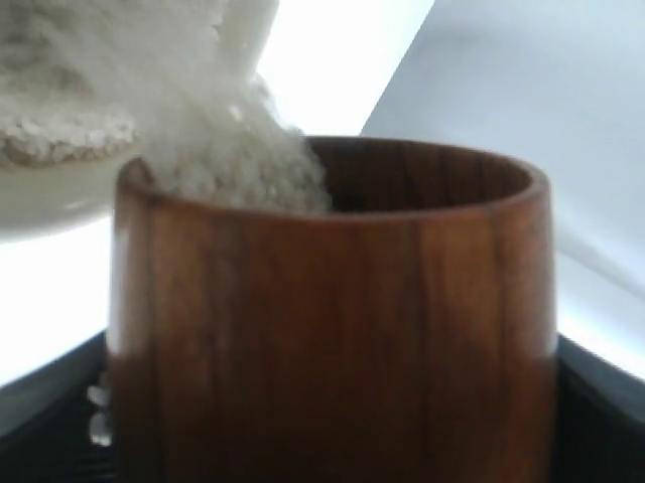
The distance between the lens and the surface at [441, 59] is 49 centimetres.
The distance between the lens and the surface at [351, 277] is 6 centimetres.
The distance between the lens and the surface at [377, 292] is 6 centimetres.
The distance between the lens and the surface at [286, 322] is 6 centimetres.
